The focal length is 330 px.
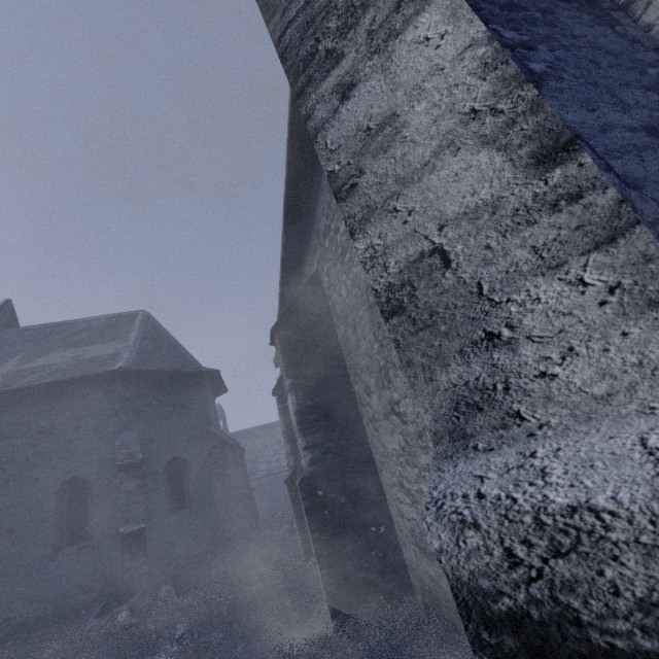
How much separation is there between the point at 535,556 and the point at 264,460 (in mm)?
40528

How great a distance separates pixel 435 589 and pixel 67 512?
455 inches

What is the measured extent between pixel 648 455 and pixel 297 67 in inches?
68.8

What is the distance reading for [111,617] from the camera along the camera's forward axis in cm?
790

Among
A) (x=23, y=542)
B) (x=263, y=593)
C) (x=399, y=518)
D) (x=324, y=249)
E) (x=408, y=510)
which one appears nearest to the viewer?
(x=408, y=510)

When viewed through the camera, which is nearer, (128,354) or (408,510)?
(408,510)

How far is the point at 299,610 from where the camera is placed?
5.95 metres

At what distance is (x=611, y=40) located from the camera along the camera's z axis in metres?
2.87

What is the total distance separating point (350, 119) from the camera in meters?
1.18

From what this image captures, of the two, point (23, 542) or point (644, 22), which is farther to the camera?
point (23, 542)

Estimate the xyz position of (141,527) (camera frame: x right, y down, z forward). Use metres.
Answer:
(-5.30, 5.59, 9.30)

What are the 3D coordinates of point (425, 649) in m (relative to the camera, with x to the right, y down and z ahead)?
(1.03, 3.42, 3.52)

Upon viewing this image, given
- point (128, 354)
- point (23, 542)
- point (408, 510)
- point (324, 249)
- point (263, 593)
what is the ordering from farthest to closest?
1. point (128, 354)
2. point (23, 542)
3. point (263, 593)
4. point (324, 249)
5. point (408, 510)

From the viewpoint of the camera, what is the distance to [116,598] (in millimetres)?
9156

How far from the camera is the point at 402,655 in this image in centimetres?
384

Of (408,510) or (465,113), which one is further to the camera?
(408,510)

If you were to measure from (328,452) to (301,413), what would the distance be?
0.75 m

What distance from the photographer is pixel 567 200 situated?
743mm

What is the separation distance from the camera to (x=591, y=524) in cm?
51

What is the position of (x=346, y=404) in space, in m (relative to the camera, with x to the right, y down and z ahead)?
(0.29, 1.26, 5.57)

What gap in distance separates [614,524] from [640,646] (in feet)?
0.54

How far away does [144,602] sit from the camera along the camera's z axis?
27.1 ft

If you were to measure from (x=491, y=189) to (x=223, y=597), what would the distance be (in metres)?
9.91
